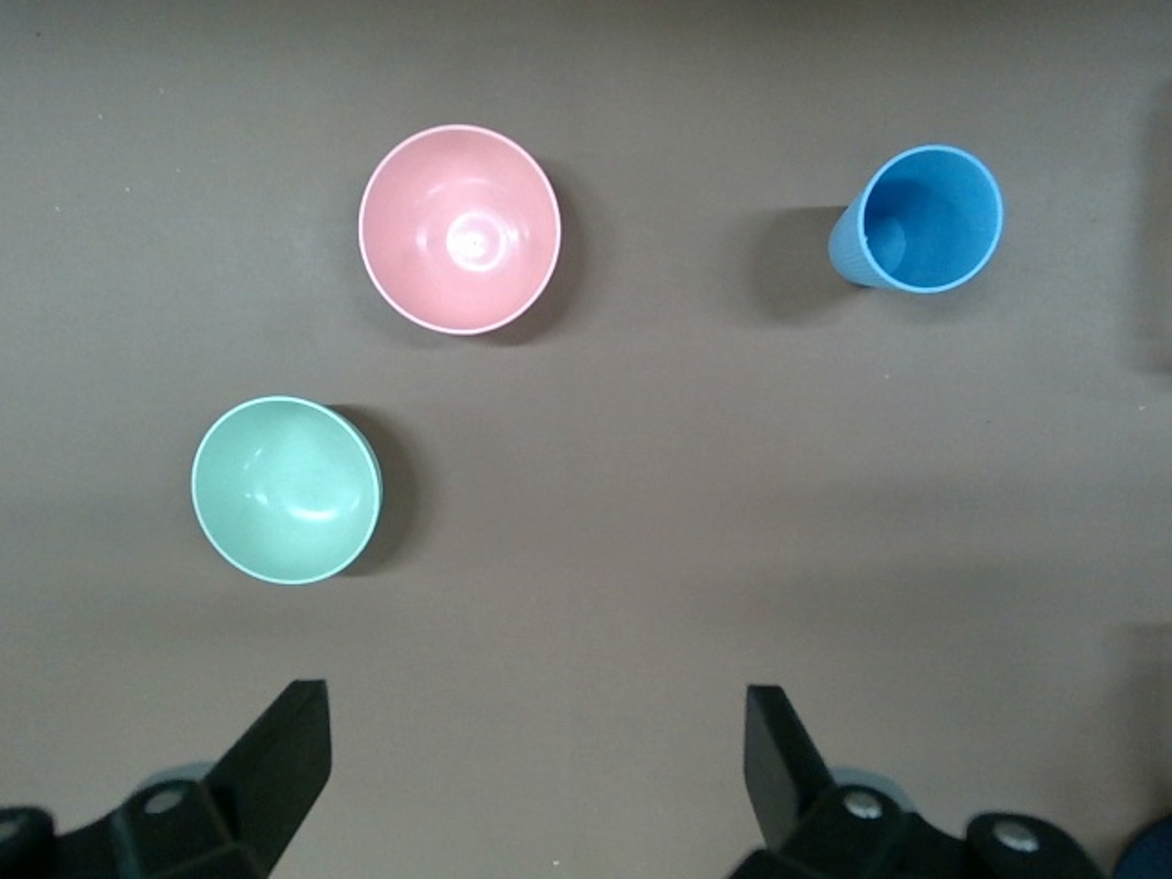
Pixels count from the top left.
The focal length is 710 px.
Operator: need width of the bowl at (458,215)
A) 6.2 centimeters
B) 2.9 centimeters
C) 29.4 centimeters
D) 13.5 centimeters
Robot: D) 13.5 centimeters
